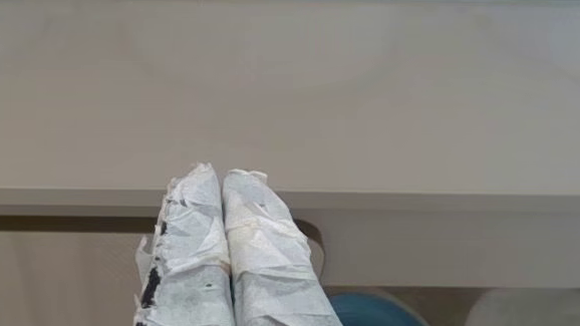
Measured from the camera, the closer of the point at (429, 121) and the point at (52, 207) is the point at (52, 207).
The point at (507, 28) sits 61 centimeters from the camera.
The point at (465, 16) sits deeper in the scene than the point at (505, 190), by 18 centimeters.
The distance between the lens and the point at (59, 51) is 51 centimeters.
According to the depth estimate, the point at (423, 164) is 45 centimeters from the camera.
